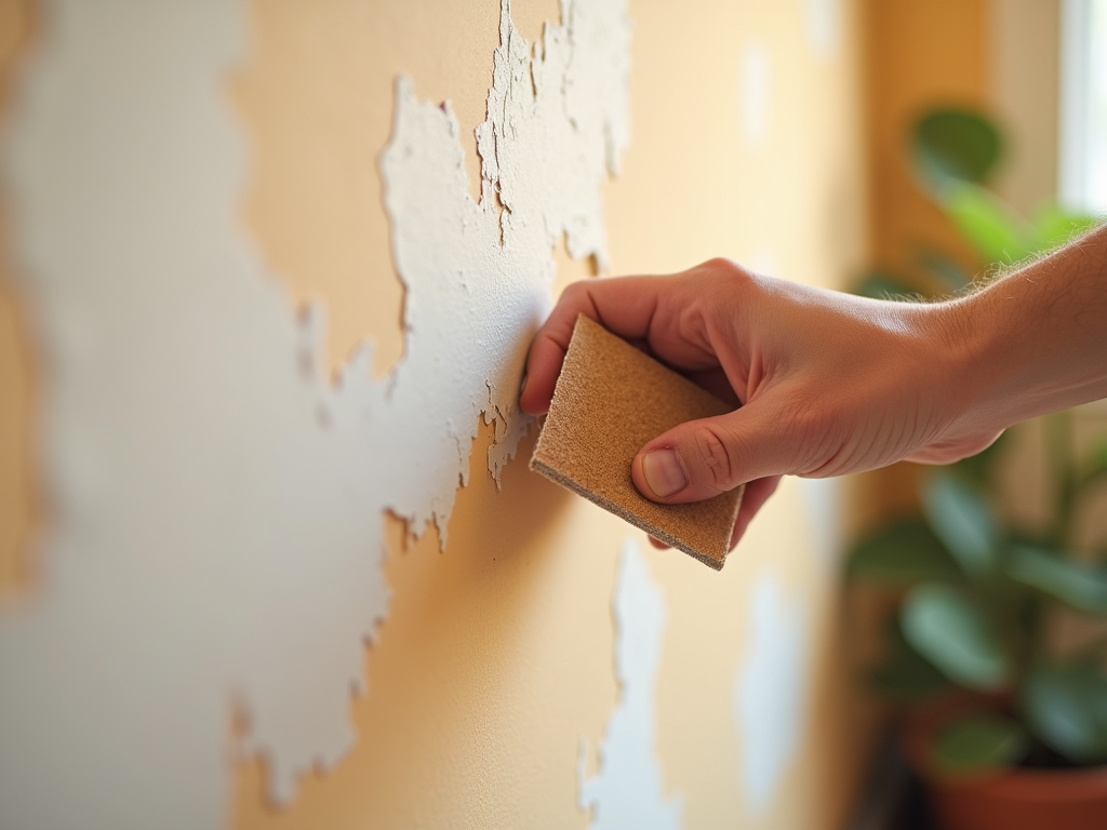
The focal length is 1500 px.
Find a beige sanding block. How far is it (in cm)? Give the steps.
Location: (618, 429)
Opposite edges: (570, 340), (717, 569)
Apparent size = sqrt((717 - 570)**2 + (569 - 340)**2) = 272 px
Real size ~ 10.3 cm
Depth = focal length * real size / apparent size = 1500 * 10.3 / 272 = 56.8 cm
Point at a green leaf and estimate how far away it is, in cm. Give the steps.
Location: (956, 636)
Opposite edges: (910, 591), (1004, 683)
Apparent size = sqrt((1004 - 910)**2 + (683 - 591)**2) = 132 px
Real size ~ 8.3 cm
Depth = focal length * real size / apparent size = 1500 * 8.3 / 132 = 94.3 cm
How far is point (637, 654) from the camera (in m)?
0.678
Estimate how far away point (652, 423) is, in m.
0.588
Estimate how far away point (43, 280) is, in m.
0.399
